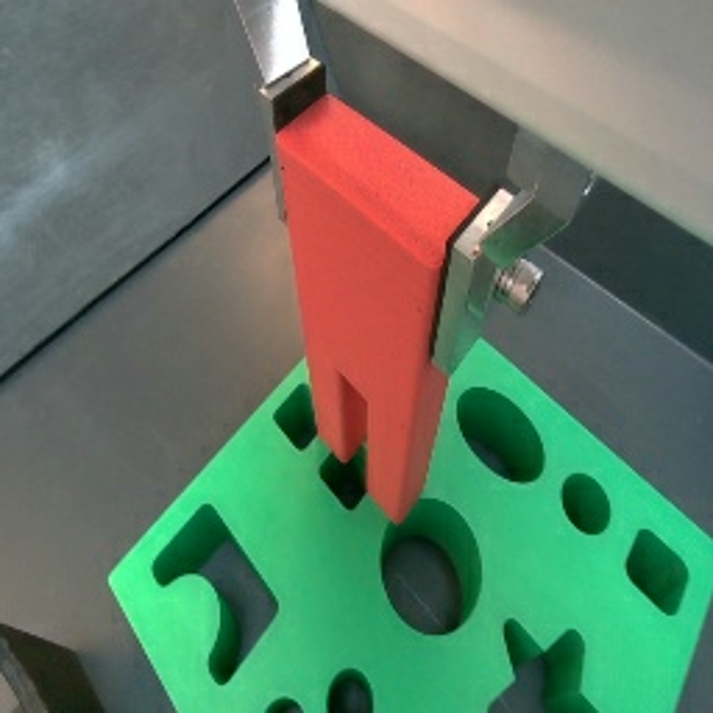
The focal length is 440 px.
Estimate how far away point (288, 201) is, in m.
0.140
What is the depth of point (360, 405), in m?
0.215
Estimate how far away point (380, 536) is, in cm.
22.8
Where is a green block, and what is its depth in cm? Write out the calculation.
Position in the image: (555, 547)
Endpoints: (151, 527), (694, 527)
Size in pixels = 694 − 151 = 543 px
Actual size ≈ 28.9 cm
Depth = focal length × actual size / size in pixels = 440 × 28.9 / 543 = 23.4 cm
